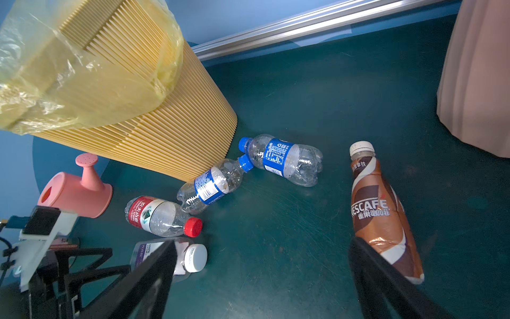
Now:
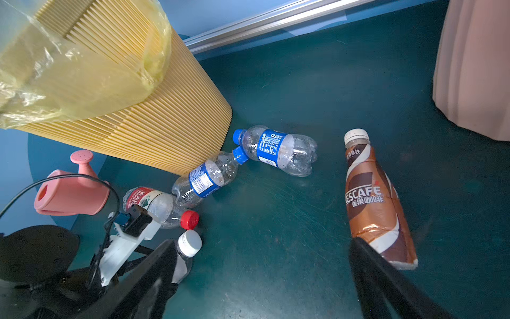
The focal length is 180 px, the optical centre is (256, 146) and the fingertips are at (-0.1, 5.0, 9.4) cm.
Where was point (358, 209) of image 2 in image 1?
[365, 222]
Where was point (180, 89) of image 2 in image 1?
[189, 98]
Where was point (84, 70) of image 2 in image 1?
[102, 81]
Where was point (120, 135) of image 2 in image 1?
[130, 142]
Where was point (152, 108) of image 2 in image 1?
[162, 115]
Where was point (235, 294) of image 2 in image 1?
[239, 304]
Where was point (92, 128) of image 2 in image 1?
[104, 135]
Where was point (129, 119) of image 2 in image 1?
[140, 127]
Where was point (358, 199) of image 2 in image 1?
[364, 212]
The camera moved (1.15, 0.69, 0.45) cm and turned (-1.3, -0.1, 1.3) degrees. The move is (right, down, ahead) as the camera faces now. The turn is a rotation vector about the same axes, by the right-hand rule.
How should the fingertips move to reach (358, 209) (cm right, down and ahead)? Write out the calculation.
Same point in image 1: (365, 222)
Lens distortion: small
With the camera's turn undone = (365, 222) rotated by (1.3, 0.1, -1.3) degrees = (366, 215)
Shift in x = 366 - 358 = 8 px, too small to triangulate
Estimated depth ≈ 20.8 cm
Right of the camera ≈ 11.9 cm
Down from the camera ≈ 6.8 cm
Offset = (right, down, depth) - fingertips = (11.9, 6.8, 20.8) - (-0.1, 5.0, 9.4) = (12.0, 1.8, 11.4) cm
Between the fingers? no
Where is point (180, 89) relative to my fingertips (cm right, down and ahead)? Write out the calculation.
Same point in image 1: (189, 98)
Lens distortion: small
With the camera's turn undone = (189, 98) rotated by (1.3, 0.1, -1.3) degrees = (188, 95)
Shift in x = 188 - 180 = 8 px, too small to triangulate
Estimated depth ≈ 29.0 cm
Right of the camera ≈ -12.3 cm
Down from the camera ≈ -8.5 cm
Offset = (right, down, depth) - fingertips = (-12.3, -8.5, 29.0) - (-0.1, 5.0, 9.4) = (-12.2, -13.5, 19.6) cm
Between the fingers? no
